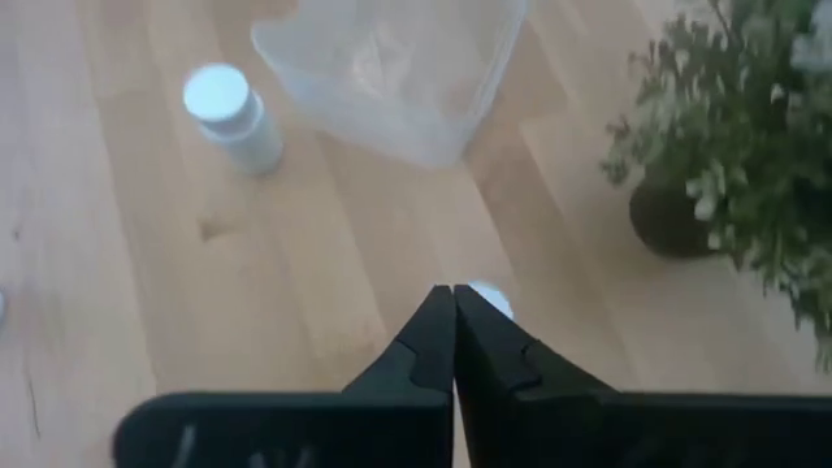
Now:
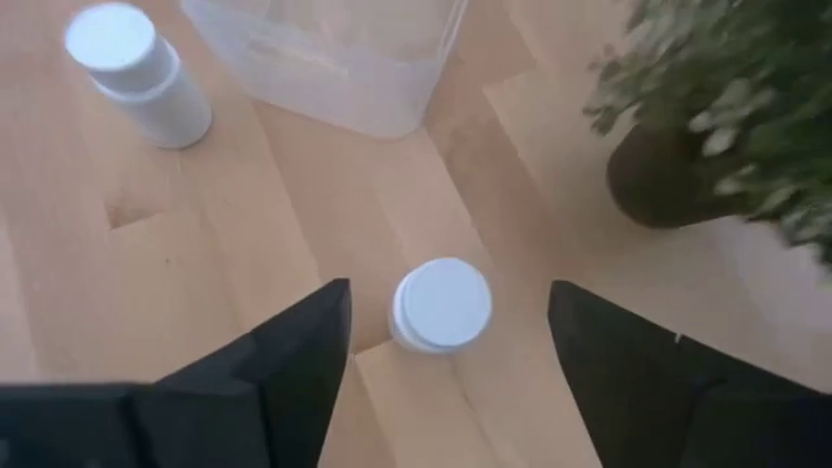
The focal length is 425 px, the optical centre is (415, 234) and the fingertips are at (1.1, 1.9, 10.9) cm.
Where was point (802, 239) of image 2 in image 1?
[772, 288]
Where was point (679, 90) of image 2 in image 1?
[678, 157]
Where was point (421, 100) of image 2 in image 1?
[462, 141]
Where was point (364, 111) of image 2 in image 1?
[412, 147]
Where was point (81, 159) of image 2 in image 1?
[179, 182]
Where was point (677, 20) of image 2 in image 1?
[676, 100]
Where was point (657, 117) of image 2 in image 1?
[662, 175]
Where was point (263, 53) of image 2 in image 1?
[330, 102]
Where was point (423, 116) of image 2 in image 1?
[462, 152]
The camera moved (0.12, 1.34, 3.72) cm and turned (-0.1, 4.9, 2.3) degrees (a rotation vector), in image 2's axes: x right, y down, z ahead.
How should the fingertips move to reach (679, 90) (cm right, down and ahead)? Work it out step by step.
Same point in image 1: (678, 157)
Lens distortion: small
Corrected for the turn = (678, 157) rotated by (0.1, -4.9, -2.3) degrees = (627, 151)
Shift in y = 151 - 90 = 61 px
Pixels from centre = 151 - 234 = -83 px
Depth = (focal length * move down - pixels from centre * move ahead) / shift = (425 * 1.34 - (-83) * 3.72) / 61 = (569.5 - (-308.76)) / 61 = 878.26 / 61 = 14.4 cm
Right of the camera ~ 9.1 cm
Down from the camera ~ -4.9 cm
Offset = (right, down, depth) - fingertips = (9.1, -4.9, 14.4) - (1.1, 1.9, 10.9) = (8.0, -6.8, 3.5) cm
Would closing now pinch that exact spot? no
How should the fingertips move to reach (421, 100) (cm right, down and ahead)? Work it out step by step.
Same point in image 1: (462, 141)
Lens distortion: small
Corrected for the turn = (462, 141) rotated by (0.1, -4.9, -2.3) degrees = (422, 140)
Shift in y = 140 - 100 = 40 px
Pixels from centre = 140 - 234 = -94 px
Depth = (focal length * move down - pixels from centre * move ahead) / shift = (425 * 1.34 - (-94) * 3.72) / 40 = (569.5 - (-349.68)) / 40 = 919.18 / 40 = 23.0 cm
Right of the camera = (x - centre x) * depth / focal length = (421 - 415) * 23.0 / 425 = 0.3 cm
Down from the camera = (y - centre y) * depth / focal length = (100 - 234) * 23.0 / 425 = -7.3 cm
Offset = (right, down, depth) - fingertips = (0.3, -7.3, 23.0) - (1.1, 1.9, 10.9) = (-0.8, -9.2, 12.1) cm
Would closing now pinch that exact spot? no
